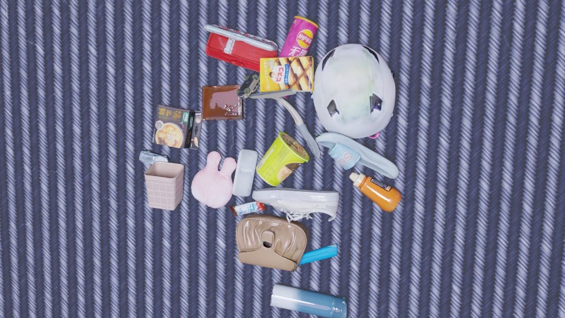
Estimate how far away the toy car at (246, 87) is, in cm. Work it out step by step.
Edge pixels: (258, 72), (241, 98)
Physical span across the line of sight ≈ 8.7 cm
Span in pixels = √((258 − 241)² + (98 − 72)²) = 31 px
Focal length ≈ 410 px
Depth = focal length × physical span ÷ span in pixels = 410 × 8.7 ÷ 31 = 115.1 cm
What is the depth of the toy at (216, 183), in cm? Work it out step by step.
Edge pixels: (229, 157), (209, 207)
Physical span across the line of sight ≈ 15.4 cm
Span in pixels = √((229 − 209)² + (207 − 157)²) = 54 px
Depth = focal length × physical span ÷ span in pixels = 410 × 15.4 ÷ 54 = 116.9 cm
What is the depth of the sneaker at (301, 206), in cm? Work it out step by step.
Edge pixels: (251, 196), (338, 202)
Physical span across the line of sight ≈ 24.1 cm
Span in pixels = √((338 − 251)² + (202 − 196)²) = 87 px
Depth = focal length × physical span ÷ span in pixels = 410 × 24.1 ÷ 87 = 113.6 cm
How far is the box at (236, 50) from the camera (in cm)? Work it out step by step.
Edge pixels: (203, 27), (277, 49)
Physical span across the line of sight ≈ 21.0 cm
Span in pixels = √((277 − 203)² + (49 − 27)²) = 77 px
Depth = focal length × physical span ÷ span in pixels = 410 × 21.0 ÷ 77 = 111.8 cm
